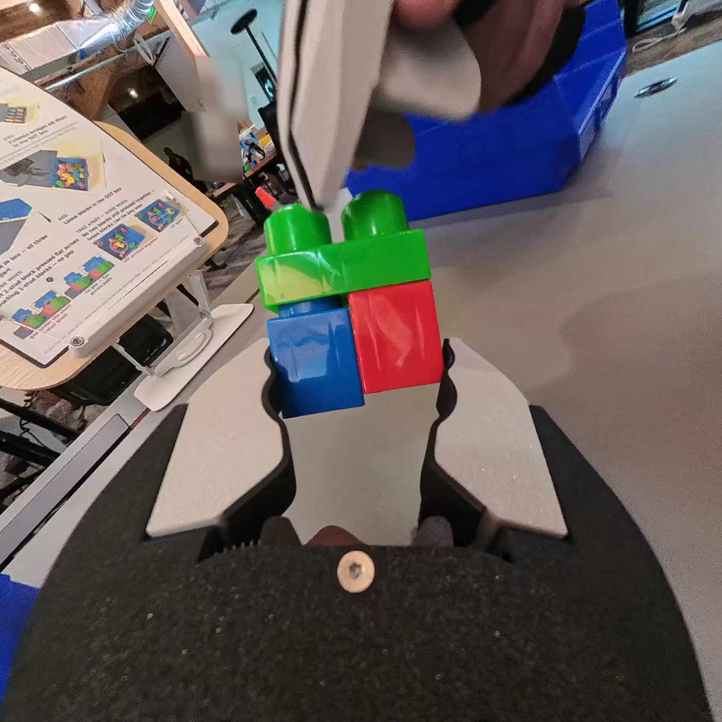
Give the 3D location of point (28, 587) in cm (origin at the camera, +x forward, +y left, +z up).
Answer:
(24.9, 27.4, -18.7)

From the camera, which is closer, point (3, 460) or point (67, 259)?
point (67, 259)

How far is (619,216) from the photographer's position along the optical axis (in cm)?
25.1

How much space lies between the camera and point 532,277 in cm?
25.5

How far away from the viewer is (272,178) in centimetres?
322.9

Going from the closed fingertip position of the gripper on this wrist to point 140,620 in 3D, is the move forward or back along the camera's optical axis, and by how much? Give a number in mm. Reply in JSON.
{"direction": "back", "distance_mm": 99}

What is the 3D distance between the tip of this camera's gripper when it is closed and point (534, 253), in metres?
0.22

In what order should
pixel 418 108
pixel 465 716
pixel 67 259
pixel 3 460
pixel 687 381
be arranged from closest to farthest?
pixel 465 716
pixel 418 108
pixel 687 381
pixel 67 259
pixel 3 460

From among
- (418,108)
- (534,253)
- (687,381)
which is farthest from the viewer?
(534,253)

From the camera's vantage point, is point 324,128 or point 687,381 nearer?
point 324,128

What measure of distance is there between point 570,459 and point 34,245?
0.54m

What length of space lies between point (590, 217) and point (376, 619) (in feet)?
1.12

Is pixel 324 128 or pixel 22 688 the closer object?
pixel 22 688

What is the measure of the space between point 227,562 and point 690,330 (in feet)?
0.80

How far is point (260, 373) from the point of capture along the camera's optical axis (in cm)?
10.1

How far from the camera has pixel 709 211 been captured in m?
0.21

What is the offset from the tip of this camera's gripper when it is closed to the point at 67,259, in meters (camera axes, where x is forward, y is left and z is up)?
(0.224, 0.354, 0.113)

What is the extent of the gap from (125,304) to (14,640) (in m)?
0.30

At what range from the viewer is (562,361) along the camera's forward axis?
19.4cm

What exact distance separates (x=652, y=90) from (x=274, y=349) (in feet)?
1.78

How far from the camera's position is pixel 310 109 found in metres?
0.09

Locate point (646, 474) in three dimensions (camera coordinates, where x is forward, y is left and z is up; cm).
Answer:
(14.0, -13.2, -5.2)

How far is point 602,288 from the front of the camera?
215 millimetres

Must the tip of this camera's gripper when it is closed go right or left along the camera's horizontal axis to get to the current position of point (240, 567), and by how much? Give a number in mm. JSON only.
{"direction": "left", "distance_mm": 19}

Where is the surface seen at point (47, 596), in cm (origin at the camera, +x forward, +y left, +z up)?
(4.9, 5.1, -3.8)

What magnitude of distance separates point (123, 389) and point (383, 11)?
1.99 metres

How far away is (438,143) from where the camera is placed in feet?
1.07
